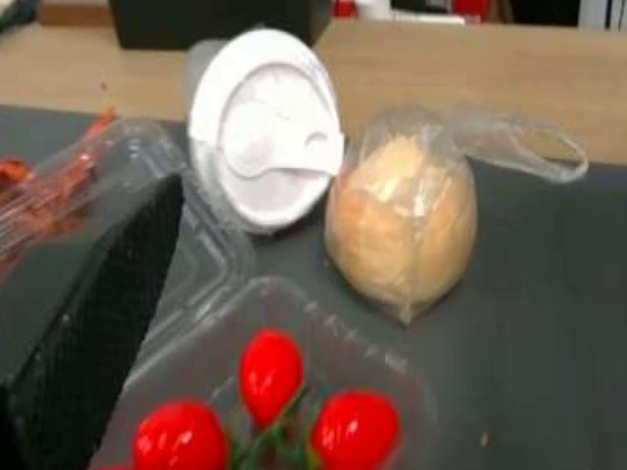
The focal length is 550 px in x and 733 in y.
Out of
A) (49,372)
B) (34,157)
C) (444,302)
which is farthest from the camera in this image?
(34,157)

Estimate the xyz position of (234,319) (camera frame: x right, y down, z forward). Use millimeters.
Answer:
(-35, 28, 256)

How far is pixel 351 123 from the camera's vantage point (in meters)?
0.45

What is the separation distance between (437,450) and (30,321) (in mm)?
180

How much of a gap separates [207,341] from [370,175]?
9.9cm

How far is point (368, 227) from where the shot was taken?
273 millimetres

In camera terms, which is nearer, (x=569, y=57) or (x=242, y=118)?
(x=242, y=118)

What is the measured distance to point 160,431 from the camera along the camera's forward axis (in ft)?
0.69

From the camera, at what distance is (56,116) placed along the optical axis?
19.96 inches

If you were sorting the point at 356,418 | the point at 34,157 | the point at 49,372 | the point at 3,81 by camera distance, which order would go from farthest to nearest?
the point at 3,81
the point at 34,157
the point at 356,418
the point at 49,372

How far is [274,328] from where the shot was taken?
255 mm

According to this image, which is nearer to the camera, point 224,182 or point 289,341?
point 289,341

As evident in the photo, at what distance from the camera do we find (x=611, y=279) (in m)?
0.28

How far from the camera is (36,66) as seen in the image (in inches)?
23.93

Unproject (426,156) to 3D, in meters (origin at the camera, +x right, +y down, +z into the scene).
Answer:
(0.057, -0.030, 0.272)

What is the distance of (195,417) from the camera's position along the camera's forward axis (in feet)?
0.71

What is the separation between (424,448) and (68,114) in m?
0.42

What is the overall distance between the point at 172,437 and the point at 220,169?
125mm

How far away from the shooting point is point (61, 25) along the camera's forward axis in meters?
0.71

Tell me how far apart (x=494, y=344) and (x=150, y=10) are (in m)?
0.48

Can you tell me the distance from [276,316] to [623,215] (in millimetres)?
217

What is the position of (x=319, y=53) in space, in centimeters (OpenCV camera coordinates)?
(0.7, -14.3, 57.1)
